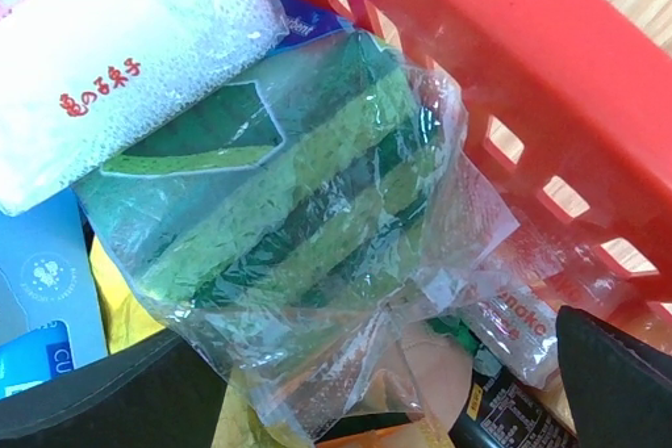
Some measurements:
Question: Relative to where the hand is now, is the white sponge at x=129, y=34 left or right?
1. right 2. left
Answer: 2

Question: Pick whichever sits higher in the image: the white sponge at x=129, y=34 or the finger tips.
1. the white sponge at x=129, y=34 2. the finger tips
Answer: 1

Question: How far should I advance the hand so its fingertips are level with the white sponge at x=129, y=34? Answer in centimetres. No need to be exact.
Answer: 2 centimeters

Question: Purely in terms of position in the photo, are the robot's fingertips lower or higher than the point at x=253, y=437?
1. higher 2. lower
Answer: 1

